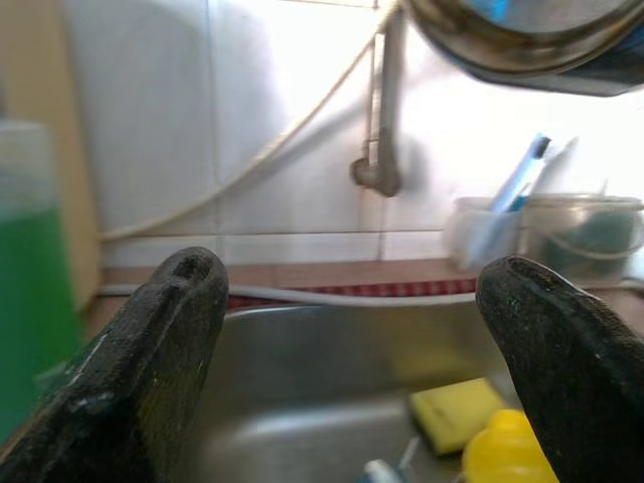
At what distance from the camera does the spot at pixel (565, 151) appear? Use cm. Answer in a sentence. Looking through the camera, the spot at pixel (565, 151) is about 50.3 centimetres away.
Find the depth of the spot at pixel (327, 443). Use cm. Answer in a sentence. From the viewpoint of this photo, the spot at pixel (327, 443) is 42.1 centimetres away.
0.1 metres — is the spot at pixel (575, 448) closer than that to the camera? Yes.
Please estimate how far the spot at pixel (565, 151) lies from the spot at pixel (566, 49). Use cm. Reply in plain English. Straight-line distance, the spot at pixel (565, 151) to the spot at pixel (566, 49): 14.8 centimetres.
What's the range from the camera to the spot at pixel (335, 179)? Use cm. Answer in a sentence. The distance between the lens and the spot at pixel (335, 179) is 45.3 centimetres.
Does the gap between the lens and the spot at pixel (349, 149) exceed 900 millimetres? No.
